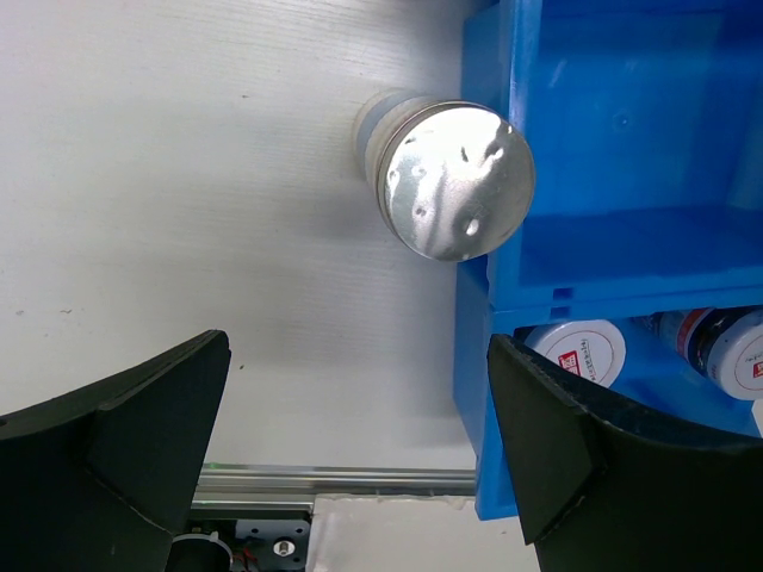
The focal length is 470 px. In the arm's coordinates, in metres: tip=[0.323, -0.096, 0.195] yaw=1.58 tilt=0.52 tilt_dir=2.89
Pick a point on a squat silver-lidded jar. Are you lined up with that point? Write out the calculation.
Squat silver-lidded jar: pixel (448, 169)
Spot straight below the gripper: (327, 214)
Offset right in the picture: about 0.038 m
Offset up in the picture: about 0.049 m
Picture right, in the arm's axes = (cos(yaw), sin(yaw)) = (cos(1.58), sin(1.58)) = (-0.009, 1.000)
Picture up, in the arm's axes = (-sin(yaw), cos(yaw)) = (-1.000, -0.009)
Move = offset right * picture right + offset up * picture up = 0.038 * (-0.009, 1.000) + 0.049 * (-1.000, -0.009) = (-0.049, 0.038) m
Goal = tip + move = (0.323, -0.096) + (-0.049, 0.038) = (0.274, -0.058) m
Length of the move = sqrt((-0.049)^2 + 0.038^2) = 0.062 m
Lined up (within 0.02 m)? 0.062 >= 0.02, so no
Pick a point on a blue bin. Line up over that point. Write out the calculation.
Blue bin: pixel (634, 95)
Spot straight below the gripper: (327, 214)
Offset right in the picture: about 0.205 m
Offset up in the picture: about 0.075 m
Picture right, in the arm's axes = (cos(yaw), sin(yaw)) = (cos(1.58), sin(1.58)) = (-0.009, 1.000)
Picture up, in the arm's axes = (-sin(yaw), cos(yaw)) = (-1.000, -0.009)
Move = offset right * picture right + offset up * picture up = 0.205 * (-0.009, 1.000) + 0.075 * (-1.000, -0.009) = (-0.077, 0.204) m
Goal = tip + move = (0.323, -0.096) + (-0.077, 0.204) = (0.246, 0.108) m
Length of the move = sqrt((-0.077)^2 + 0.204^2) = 0.218 m
Lined up before the move (within 0.02 m)? 0.218 >= 0.02, so no
